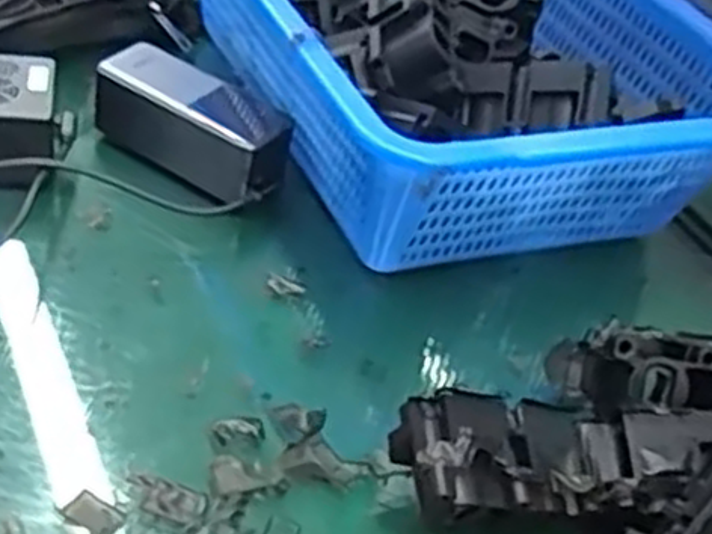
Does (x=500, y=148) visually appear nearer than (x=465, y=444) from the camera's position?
No

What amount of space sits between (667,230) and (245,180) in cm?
31.4

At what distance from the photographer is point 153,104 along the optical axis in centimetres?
64.3

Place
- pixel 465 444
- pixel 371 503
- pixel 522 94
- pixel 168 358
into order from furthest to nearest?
pixel 522 94 > pixel 168 358 > pixel 371 503 > pixel 465 444

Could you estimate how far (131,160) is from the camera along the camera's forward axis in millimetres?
679

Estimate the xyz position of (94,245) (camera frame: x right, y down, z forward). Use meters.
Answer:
(-0.162, -0.014, 0.598)

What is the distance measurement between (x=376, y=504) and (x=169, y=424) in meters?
0.11

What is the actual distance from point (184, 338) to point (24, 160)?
14.9 cm

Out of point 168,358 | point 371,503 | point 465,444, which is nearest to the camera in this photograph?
point 465,444

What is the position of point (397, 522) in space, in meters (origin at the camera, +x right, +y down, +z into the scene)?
(0.021, 0.127, 0.483)

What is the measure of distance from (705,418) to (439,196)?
180 mm

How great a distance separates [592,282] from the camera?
0.74m

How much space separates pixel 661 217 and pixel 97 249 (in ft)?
1.23

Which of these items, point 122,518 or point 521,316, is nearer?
point 122,518

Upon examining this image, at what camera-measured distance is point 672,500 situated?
48.3cm

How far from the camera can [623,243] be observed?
0.74 metres

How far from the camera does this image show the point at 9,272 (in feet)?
5.12

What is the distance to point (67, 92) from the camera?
26.60 inches

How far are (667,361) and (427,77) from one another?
23.5cm

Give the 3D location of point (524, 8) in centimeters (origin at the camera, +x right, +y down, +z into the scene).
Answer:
(11.3, -17.6, 72.8)

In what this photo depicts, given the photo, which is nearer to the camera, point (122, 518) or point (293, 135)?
point (122, 518)

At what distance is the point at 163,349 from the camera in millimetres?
540

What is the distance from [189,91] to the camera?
66.9cm
